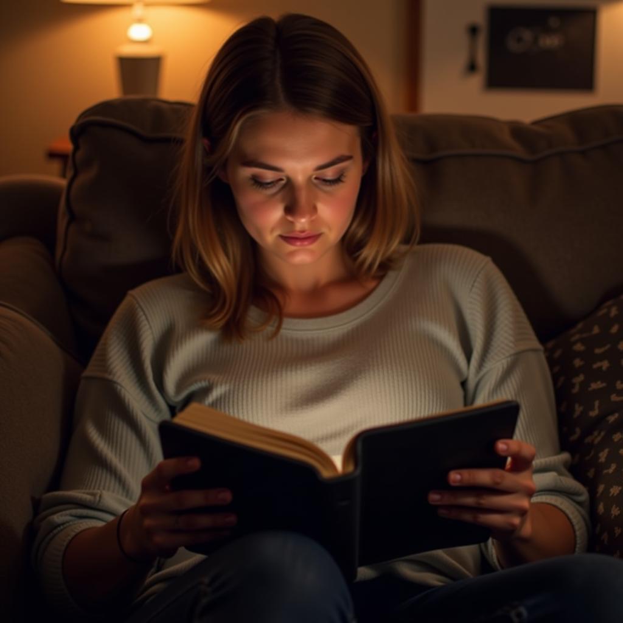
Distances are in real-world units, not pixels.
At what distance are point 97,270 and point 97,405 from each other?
0.32 metres

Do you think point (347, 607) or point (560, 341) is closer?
point (347, 607)

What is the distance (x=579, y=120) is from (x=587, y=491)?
683mm

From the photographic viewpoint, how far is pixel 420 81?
307cm

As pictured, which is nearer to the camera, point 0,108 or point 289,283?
point 289,283

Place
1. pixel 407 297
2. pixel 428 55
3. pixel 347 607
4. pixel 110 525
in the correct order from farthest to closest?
pixel 428 55, pixel 407 297, pixel 110 525, pixel 347 607

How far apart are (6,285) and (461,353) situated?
2.25 ft

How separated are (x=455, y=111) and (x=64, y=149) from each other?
1.22 meters

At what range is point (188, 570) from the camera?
100cm

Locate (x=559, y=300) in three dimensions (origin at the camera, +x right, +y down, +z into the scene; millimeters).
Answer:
(391, -18, 1543)

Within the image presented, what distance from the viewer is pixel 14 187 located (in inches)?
69.9

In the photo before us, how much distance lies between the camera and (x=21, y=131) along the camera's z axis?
3170 millimetres

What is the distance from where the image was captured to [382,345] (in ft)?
4.34

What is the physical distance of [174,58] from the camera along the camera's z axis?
3084mm

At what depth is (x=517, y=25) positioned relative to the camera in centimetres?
301

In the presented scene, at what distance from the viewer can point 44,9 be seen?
3.05 m

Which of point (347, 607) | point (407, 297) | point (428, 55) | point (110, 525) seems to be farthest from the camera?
point (428, 55)

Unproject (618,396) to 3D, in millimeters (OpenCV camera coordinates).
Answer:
(413, 115, 1315)

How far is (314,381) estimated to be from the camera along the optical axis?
4.27 feet

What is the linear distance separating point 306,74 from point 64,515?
64cm

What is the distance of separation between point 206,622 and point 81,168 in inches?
35.5

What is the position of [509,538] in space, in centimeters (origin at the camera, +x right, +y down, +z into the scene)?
(23, 26, 112)
